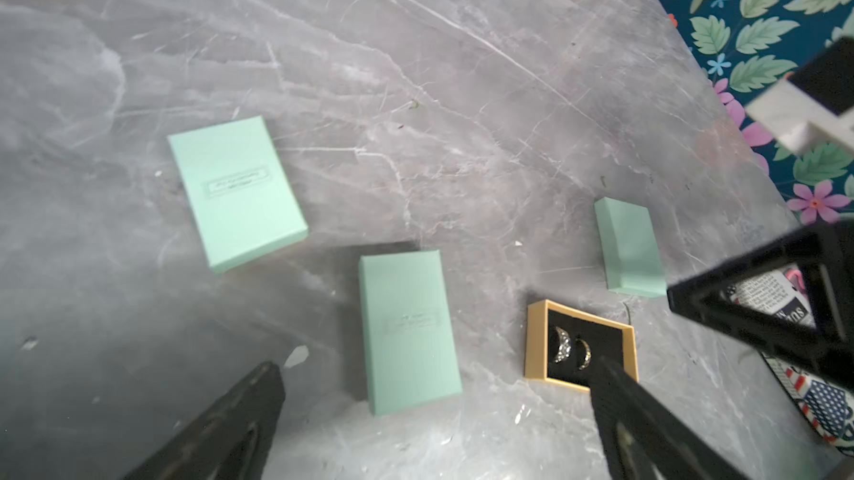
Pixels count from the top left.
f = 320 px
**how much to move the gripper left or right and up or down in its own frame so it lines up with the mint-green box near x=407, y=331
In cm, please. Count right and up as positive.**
-2.0, -6.0

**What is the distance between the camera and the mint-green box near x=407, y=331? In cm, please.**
18.3

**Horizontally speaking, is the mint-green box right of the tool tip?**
no

